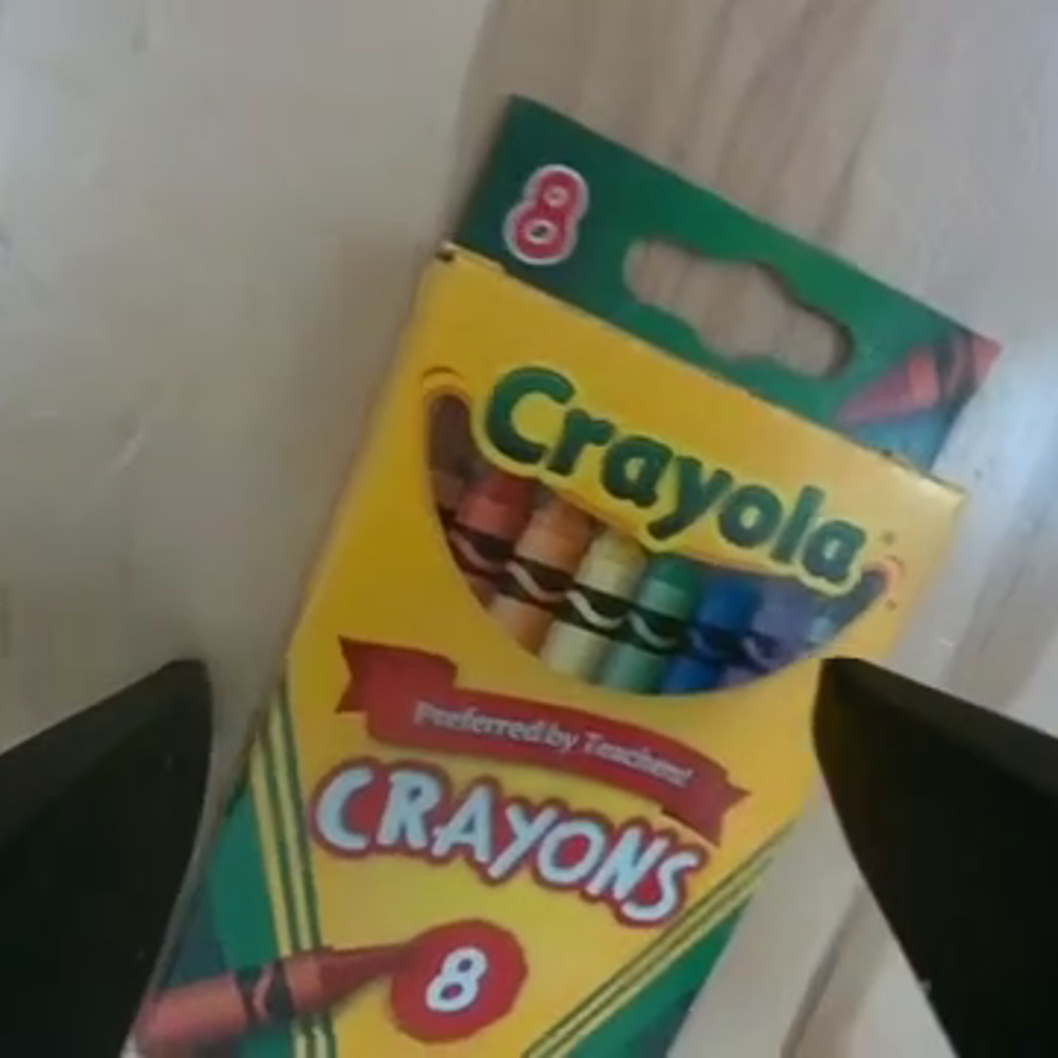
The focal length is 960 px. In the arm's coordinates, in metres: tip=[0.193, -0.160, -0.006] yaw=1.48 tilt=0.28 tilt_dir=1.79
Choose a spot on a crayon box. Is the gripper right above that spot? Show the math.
Crayon box: at (627, 662)
Going straight down, the gripper lands at: (529, 704)
Offset right in the image ≈ 0.011 m
Offset up in the image ≈ 0.005 m
Image right, in the arm's axes = (cos(yaw), sin(yaw)) = (cos(1.48), sin(1.48)) = (0.091, 0.996)
Image up, in the arm's axes = (-sin(yaw), cos(yaw)) = (-0.996, 0.091)
Move = offset right · image right + offset up · image up = 0.011 · (0.091, 0.996) + 0.005 · (-0.996, 0.091) = (-0.004, 0.011) m
New position = tip + move = (0.193, -0.160) + (-0.004, 0.011) = (0.189, -0.149) m
Distance to move = √((-0.004)² + 0.011²) = 0.012 m
Lined up (within 0.02 m)? 0.012 < 0.02, so yes
